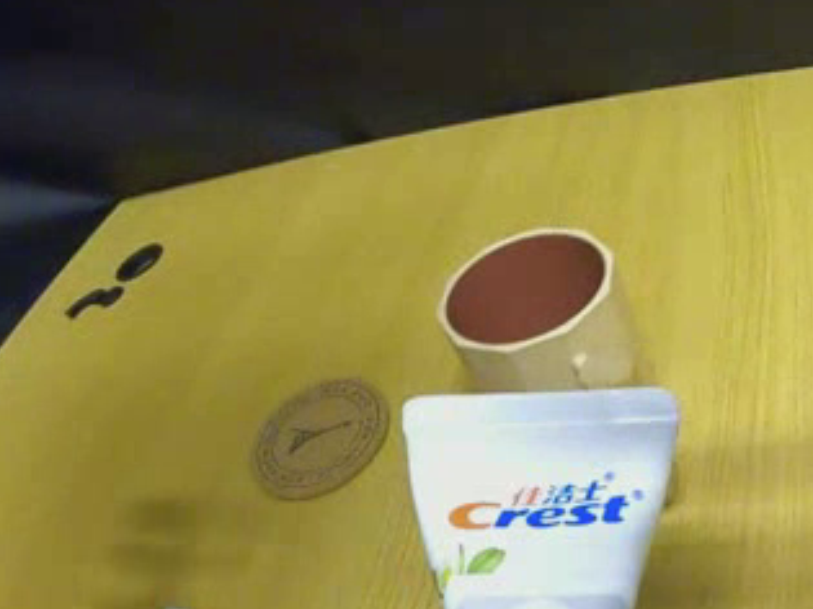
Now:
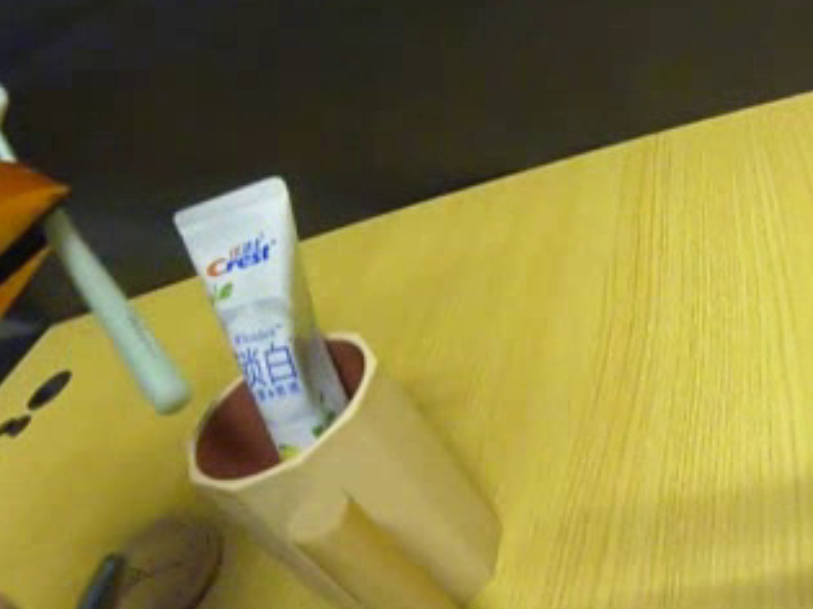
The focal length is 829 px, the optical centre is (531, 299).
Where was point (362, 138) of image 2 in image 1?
[495, 54]
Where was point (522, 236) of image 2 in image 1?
[640, 155]
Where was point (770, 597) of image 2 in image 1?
out of view
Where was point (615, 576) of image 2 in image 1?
[764, 427]
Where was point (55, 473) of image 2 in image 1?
[172, 342]
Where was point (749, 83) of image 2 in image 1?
out of view
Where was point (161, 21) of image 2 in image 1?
out of view
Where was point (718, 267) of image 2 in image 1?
out of view
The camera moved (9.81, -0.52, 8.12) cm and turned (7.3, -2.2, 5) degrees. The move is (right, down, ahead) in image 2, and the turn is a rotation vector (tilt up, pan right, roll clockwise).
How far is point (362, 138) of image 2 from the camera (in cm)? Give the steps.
Match in image 1: (495, 54)
Lens distortion: too large to triangulate
Depth by eye ~ 55.5 cm
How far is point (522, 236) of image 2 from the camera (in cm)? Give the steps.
Match in image 1: (640, 155)
Lens distortion: too large to triangulate
Depth by eye ~ 50.6 cm
